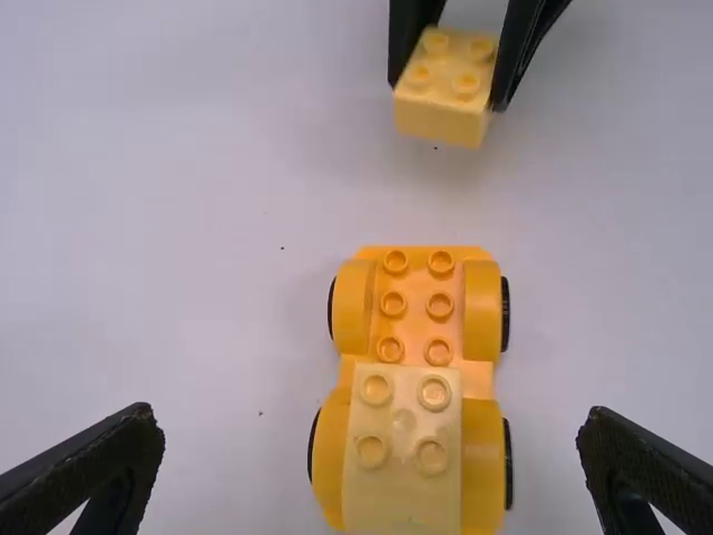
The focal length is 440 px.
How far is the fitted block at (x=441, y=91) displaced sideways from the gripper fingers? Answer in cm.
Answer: right: 2.5 cm
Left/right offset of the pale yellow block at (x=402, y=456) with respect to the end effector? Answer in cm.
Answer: right: 0.9 cm
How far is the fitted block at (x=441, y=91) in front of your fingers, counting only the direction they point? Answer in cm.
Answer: approx. 8.7 cm
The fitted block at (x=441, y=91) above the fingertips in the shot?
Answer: yes
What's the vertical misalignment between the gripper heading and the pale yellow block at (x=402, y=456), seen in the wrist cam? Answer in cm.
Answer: down: 2.2 cm
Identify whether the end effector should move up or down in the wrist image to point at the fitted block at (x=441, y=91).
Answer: up
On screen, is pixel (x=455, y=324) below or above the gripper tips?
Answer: above
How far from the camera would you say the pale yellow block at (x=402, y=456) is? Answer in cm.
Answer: approx. 11.5 cm
